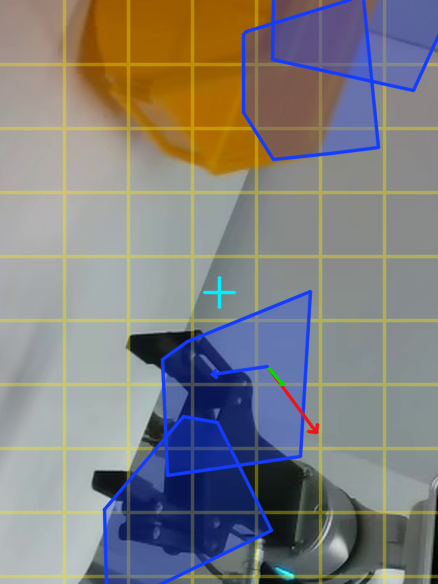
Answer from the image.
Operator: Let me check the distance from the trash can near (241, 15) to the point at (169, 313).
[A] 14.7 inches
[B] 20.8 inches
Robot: A
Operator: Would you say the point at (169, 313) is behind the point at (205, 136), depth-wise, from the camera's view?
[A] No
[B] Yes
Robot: B
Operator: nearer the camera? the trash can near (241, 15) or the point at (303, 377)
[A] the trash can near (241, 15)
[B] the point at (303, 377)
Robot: A
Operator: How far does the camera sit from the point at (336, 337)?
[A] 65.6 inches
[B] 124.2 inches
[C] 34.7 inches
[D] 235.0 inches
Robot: C
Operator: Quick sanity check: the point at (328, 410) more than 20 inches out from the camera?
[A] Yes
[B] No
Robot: A
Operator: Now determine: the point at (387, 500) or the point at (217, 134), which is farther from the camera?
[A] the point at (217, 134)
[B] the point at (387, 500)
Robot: B
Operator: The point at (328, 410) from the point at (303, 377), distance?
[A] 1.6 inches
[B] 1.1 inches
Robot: A
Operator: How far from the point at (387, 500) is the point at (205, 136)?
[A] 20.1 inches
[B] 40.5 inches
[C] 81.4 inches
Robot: C
